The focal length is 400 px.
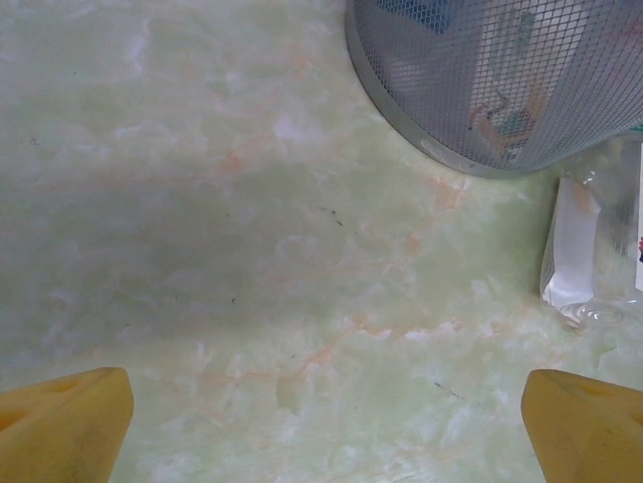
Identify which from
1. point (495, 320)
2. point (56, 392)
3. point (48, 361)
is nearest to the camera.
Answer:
point (56, 392)

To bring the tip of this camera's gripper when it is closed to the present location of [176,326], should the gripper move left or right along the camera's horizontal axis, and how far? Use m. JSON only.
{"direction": "left", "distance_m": 0.074}

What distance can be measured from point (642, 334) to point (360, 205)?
0.240 m

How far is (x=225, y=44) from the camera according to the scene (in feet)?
0.827

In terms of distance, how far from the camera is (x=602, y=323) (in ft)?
0.932

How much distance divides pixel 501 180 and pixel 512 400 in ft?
0.504

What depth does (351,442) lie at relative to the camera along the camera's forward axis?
8.14 inches

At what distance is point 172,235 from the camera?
8.19 inches

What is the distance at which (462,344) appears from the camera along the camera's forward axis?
24.4 cm

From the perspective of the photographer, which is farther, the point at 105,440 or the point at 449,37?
the point at 449,37

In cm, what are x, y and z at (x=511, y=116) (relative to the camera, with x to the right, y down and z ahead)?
(11.3, -7.4, 23.2)

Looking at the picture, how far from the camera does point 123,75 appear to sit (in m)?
0.225

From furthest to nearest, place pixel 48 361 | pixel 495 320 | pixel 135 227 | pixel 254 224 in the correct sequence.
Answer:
1. pixel 495 320
2. pixel 254 224
3. pixel 135 227
4. pixel 48 361

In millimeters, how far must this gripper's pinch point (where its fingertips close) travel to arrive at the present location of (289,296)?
125

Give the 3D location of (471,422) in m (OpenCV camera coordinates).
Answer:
(0.089, 0.107, 0.231)

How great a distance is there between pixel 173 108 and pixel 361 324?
166 mm

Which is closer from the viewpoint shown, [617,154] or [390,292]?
[390,292]

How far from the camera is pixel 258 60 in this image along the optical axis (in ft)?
0.841

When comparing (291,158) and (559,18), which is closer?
(559,18)

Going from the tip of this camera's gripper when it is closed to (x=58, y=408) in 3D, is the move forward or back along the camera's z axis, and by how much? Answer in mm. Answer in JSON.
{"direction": "back", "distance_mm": 25}

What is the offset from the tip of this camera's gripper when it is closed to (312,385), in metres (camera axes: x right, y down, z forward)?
(-0.006, 0.047, 0.114)

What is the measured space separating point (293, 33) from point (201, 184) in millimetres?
132

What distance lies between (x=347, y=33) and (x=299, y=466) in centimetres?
27.6

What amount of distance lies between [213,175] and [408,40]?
0.461 ft

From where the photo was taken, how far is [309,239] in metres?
0.232

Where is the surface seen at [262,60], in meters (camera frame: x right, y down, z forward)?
(-0.039, -0.118, 0.258)

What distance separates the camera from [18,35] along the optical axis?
0.697 feet
